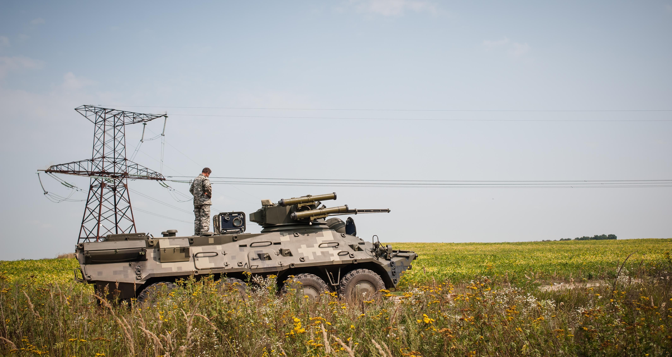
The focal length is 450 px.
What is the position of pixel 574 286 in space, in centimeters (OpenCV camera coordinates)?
(584, 265, 1093)

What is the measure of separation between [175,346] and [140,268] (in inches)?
196

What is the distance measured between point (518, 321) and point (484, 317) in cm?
55

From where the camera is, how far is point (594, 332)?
4254 mm

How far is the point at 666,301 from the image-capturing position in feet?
23.3

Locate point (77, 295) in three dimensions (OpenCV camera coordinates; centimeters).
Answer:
(-403, 182, 696)

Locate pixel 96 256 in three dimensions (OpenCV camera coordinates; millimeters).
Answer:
(-4922, 1591, 9148)

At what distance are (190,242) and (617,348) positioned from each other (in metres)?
8.21

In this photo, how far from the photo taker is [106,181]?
27969 mm

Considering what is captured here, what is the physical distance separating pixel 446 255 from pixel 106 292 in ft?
79.5

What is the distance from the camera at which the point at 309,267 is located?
10492 mm

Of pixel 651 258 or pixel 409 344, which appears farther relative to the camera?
pixel 651 258

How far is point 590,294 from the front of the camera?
8469 millimetres

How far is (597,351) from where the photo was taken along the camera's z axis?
4.27 m

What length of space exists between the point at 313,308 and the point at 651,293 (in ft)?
18.6

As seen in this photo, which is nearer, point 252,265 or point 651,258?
point 252,265

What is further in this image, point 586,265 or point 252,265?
point 586,265

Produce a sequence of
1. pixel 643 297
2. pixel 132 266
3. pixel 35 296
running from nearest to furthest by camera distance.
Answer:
pixel 643 297 < pixel 35 296 < pixel 132 266

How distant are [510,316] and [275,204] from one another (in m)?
7.53

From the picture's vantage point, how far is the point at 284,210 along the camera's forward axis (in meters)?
11.5

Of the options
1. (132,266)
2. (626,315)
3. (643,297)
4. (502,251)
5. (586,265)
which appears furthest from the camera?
(502,251)

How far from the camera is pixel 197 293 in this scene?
6.66 metres

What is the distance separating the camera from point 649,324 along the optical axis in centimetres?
412
